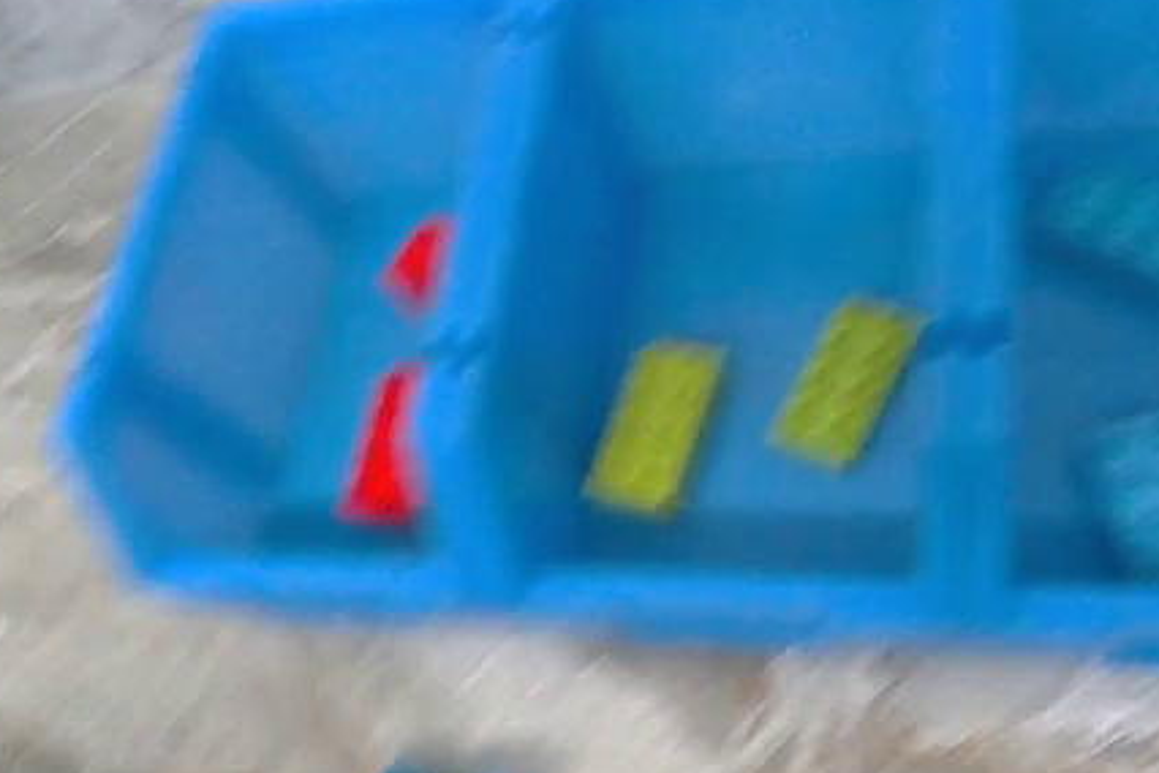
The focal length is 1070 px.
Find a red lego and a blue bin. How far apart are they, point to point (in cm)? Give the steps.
Red lego: pixel (384, 491), depth: about 42.6 cm
Blue bin: pixel (700, 137), depth: about 45.3 cm
Difference across the image: about 19.9 cm
Depth difference = 45.3 - 42.6 = 2.7 cm
Total distance = sqrt(difference across the image^2 + depth difference^2) = sqrt(19.9^2 + 2.7^2) = 20.1 cm
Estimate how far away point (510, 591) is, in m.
0.354
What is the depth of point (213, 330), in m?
0.436
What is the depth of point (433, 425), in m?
0.324
